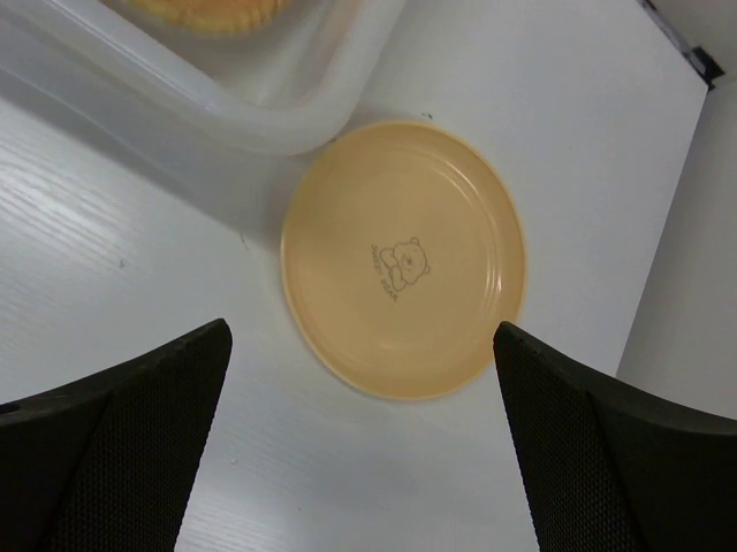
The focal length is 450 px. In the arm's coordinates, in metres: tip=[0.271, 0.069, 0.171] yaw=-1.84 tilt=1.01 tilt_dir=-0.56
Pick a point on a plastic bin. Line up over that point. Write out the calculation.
Plastic bin: at (274, 91)
Spot straight below the gripper: (268, 318)
Gap right in the image ≈ -0.001 m
Gap up in the image ≈ 0.152 m
Image right, in the arm's axes = (cos(yaw), sin(yaw)) = (cos(-1.84), sin(-1.84)) = (-0.266, -0.964)
Image up, in the arm's axes = (-sin(yaw), cos(yaw)) = (0.964, -0.266)
Move = gap right × image right + gap up × image up = -0.001 × (-0.266, -0.964) + 0.152 × (0.964, -0.266) = (0.147, -0.039) m
New position = tip + move = (0.271, 0.069) + (0.147, -0.039) = (0.418, 0.030) m
Length of the move = √(0.147² + (-0.039)²) = 0.152 m
Lined up to begin with (within 0.02 m)? 0.152 ≥ 0.02, so no
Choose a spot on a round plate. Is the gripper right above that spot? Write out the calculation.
Round plate: at (403, 250)
Spot straight below the gripper: (268, 318)
Gap right in the image ≈ 0.099 m
Gap up in the image ≈ 0.050 m
Image right, in the arm's axes = (cos(yaw), sin(yaw)) = (cos(-1.84), sin(-1.84)) = (-0.266, -0.964)
Image up, in the arm's axes = (-sin(yaw), cos(yaw)) = (0.964, -0.266)
Move = gap right × image right + gap up × image up = 0.099 × (-0.266, -0.964) + 0.050 × (0.964, -0.266) = (0.022, -0.109) m
New position = tip + move = (0.271, 0.069) + (0.022, -0.109) = (0.293, -0.040) m
Length of the move = √(0.022² + (-0.109)²) = 0.111 m
Lined up (within 0.02 m)? 0.111 ≥ 0.02, so no
